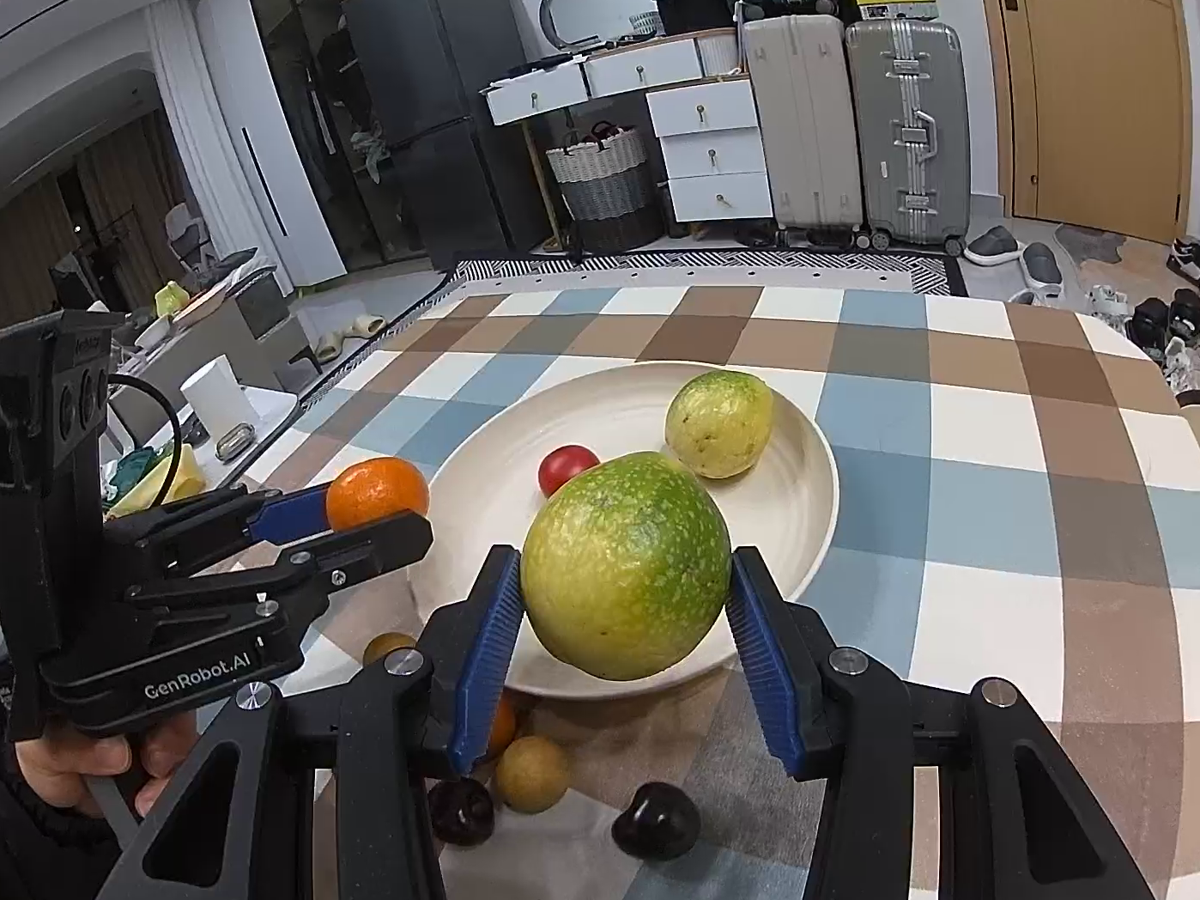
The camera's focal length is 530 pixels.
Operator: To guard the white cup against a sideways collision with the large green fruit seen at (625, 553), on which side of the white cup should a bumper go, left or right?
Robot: right
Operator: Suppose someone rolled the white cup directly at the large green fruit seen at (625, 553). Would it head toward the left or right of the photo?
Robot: right
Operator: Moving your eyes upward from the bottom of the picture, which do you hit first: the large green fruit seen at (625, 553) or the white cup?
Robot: the large green fruit
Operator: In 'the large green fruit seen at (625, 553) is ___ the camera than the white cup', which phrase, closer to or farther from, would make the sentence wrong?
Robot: farther from
